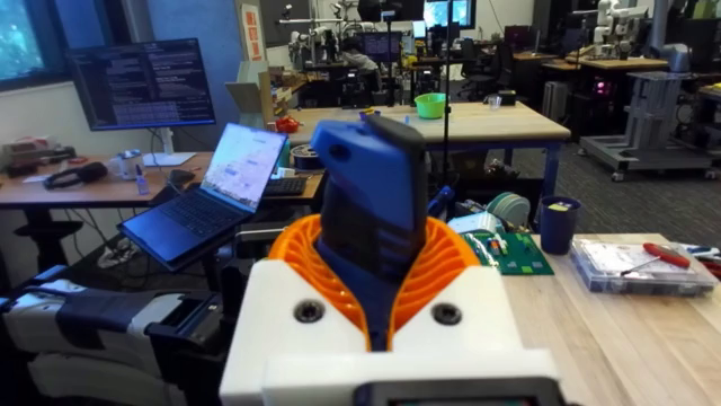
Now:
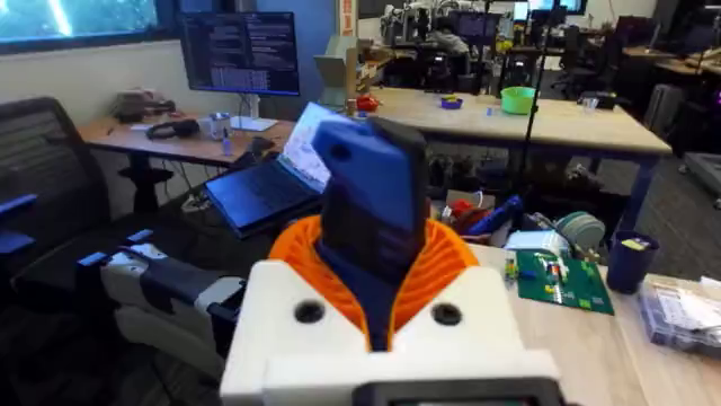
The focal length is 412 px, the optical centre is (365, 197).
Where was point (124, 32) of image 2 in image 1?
[4, 78]
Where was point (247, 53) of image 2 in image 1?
[152, 85]
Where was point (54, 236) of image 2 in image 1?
out of view
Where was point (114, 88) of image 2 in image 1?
[1, 141]
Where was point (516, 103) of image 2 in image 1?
[430, 108]
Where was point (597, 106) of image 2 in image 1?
[501, 103]
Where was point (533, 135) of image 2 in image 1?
[450, 134]
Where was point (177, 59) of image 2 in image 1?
[72, 101]
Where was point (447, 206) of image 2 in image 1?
hidden
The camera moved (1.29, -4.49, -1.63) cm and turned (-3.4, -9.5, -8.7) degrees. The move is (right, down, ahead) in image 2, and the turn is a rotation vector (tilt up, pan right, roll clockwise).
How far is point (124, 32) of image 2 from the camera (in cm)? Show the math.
Same point in image 1: (4, 78)
Lens distortion: small
With the camera's turn undone = (4, 78) rotated by (3.4, 9.5, 8.7) degrees = (125, 23)
Disparity in y = 23 - 32 = -9 px, too small to triangulate
Depth by eye ≈ 237.8 cm
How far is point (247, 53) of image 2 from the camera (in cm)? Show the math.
Same point in image 1: (152, 85)
Lens distortion: small
With the camera's turn undone = (152, 85) rotated by (3.4, 9.5, 8.7) degrees = (249, 42)
Disparity in y = 42 - 53 = -11 px
Pixels from centre = 42 - 197 = -155 px
Depth = (focal length * move down - pixels from centre * move ahead) / disparity = (412 * (-4.49) - (-155) * (-1.63)) / (-11) = (-1849.88 - 252.65) / (-11) = -2102.53 / (-11) = 191.1 cm
